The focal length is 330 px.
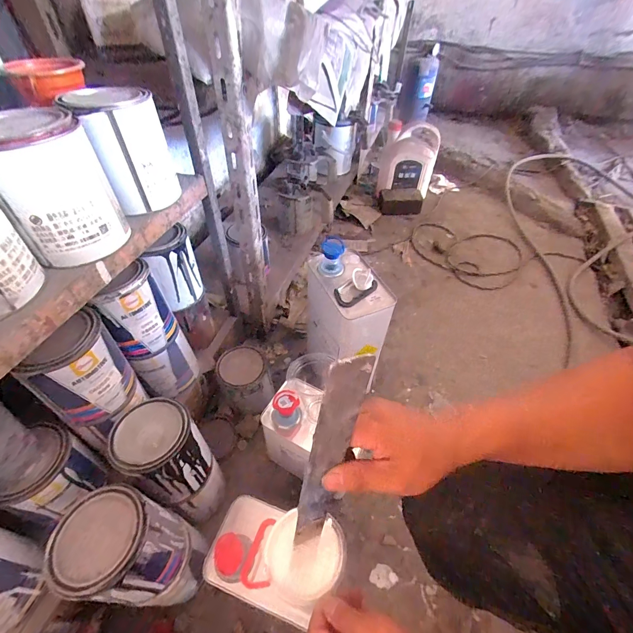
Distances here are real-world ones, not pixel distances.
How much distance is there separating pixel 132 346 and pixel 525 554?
572 mm

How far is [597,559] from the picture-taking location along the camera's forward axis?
0.989ft

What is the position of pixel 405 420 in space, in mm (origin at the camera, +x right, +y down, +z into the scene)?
(72, 85, 270)

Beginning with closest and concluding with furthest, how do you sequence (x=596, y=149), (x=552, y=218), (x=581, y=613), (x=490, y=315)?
(x=581, y=613)
(x=490, y=315)
(x=552, y=218)
(x=596, y=149)

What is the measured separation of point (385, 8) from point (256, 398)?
128.4 centimetres

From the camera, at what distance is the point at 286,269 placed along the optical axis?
37.77 inches

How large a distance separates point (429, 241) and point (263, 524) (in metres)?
1.116

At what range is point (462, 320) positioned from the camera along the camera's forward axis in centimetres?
98.2

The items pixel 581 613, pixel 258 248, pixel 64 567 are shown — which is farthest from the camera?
pixel 258 248

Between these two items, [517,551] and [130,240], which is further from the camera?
[130,240]

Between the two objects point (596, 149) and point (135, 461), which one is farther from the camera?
point (596, 149)

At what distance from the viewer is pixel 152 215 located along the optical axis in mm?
459

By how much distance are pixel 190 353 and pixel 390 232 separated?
0.924 metres

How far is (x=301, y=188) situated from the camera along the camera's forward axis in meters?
0.960

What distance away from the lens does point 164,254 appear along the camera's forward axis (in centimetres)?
54.5

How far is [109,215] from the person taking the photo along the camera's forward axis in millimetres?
376

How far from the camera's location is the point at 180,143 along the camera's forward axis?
1.661ft

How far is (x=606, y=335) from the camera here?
95.9 cm

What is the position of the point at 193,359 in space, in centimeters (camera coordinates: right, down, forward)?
(-24.3, 8.6, 66.0)

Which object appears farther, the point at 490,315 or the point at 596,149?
the point at 596,149

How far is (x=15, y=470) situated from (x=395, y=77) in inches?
97.68

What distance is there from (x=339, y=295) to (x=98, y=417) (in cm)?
40.0

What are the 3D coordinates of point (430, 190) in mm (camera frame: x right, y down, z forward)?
(544, -599, 1588)
